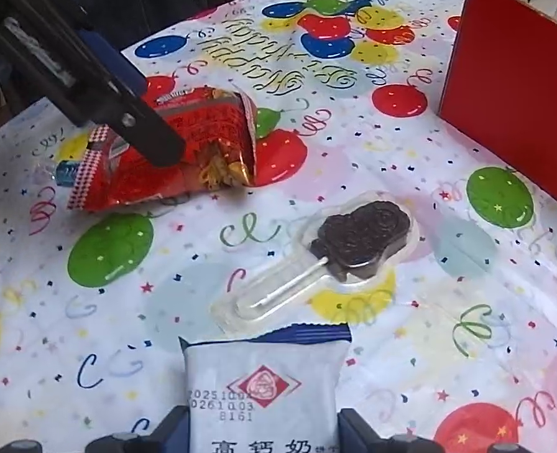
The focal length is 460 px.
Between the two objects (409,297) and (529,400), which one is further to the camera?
(409,297)

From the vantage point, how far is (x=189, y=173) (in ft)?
0.776

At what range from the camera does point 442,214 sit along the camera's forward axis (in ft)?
0.813

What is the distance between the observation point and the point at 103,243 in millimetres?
239

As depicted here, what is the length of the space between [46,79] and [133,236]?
11.2cm

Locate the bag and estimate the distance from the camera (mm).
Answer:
(202, 142), 233 mm

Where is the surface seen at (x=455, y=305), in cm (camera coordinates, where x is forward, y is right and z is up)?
(21.2, 8.7, -3.6)

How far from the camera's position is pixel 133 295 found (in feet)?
0.713

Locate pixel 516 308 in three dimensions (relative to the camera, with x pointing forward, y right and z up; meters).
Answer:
(0.211, 0.122, -0.037)

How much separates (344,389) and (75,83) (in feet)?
0.534

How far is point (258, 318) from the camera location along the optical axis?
0.685 ft

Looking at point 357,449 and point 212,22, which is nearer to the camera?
point 357,449

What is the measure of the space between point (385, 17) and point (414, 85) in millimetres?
129

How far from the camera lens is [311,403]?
13.6 centimetres

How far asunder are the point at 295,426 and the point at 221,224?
133 millimetres

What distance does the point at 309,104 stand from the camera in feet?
1.023

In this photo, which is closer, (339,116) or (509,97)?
(509,97)

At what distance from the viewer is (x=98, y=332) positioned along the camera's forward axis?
204 mm
